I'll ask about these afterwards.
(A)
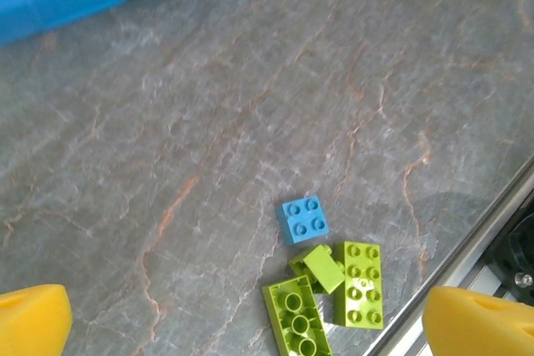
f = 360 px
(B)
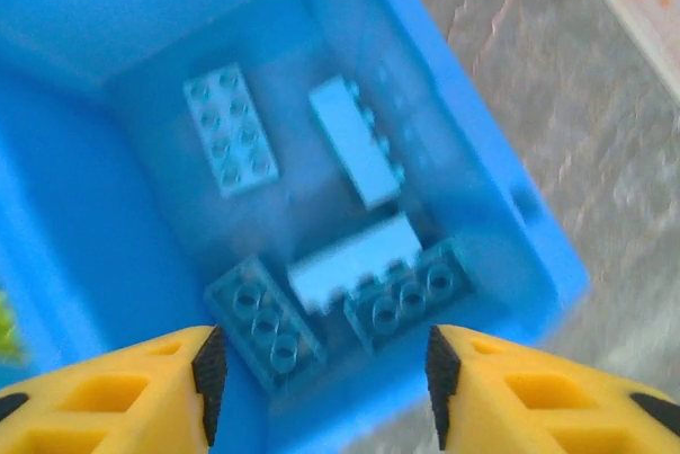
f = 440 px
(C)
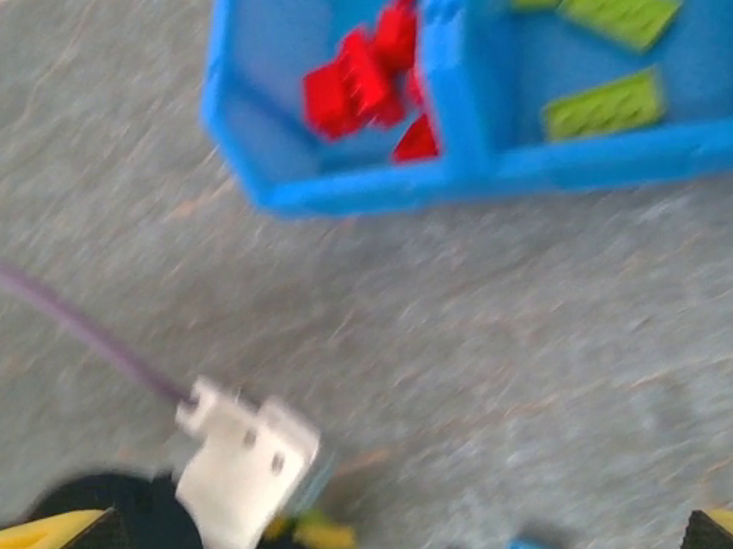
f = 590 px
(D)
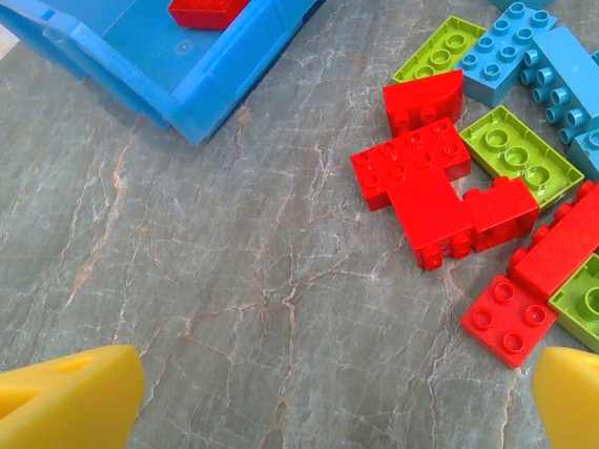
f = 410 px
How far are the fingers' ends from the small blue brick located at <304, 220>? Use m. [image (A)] about 0.194 m
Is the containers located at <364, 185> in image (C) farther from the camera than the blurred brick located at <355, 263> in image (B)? yes
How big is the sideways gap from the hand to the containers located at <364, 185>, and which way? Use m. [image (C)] left: 0.022 m
